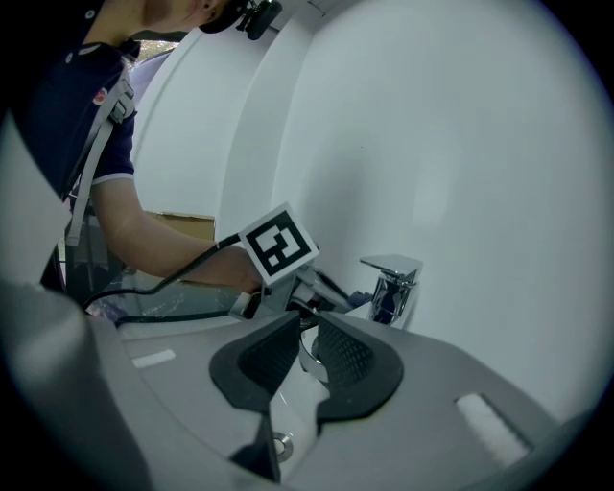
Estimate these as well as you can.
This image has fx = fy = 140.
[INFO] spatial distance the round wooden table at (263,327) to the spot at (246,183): Not visible
[INFO] faucet (x, y): (392,285)
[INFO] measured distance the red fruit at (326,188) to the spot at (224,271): Not in frame
